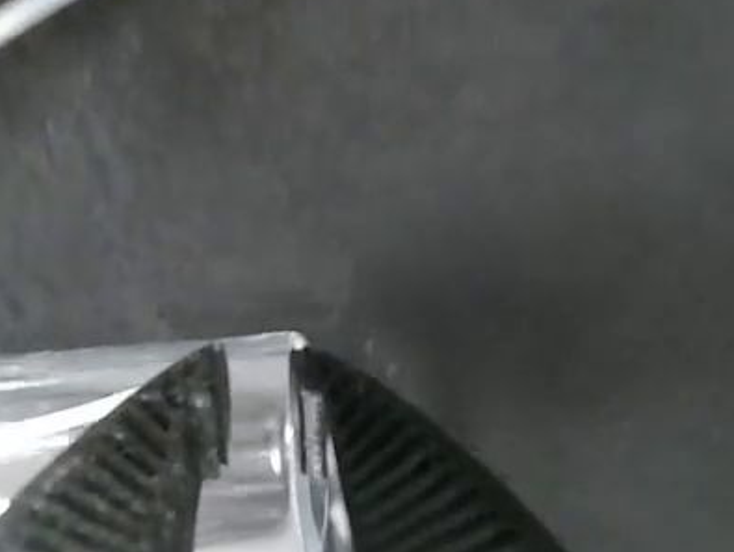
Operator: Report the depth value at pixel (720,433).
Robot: I'd estimate 167 mm.
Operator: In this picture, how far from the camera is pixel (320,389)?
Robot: Depth: 124 mm.
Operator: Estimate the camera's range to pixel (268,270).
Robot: The depth is 148 mm.
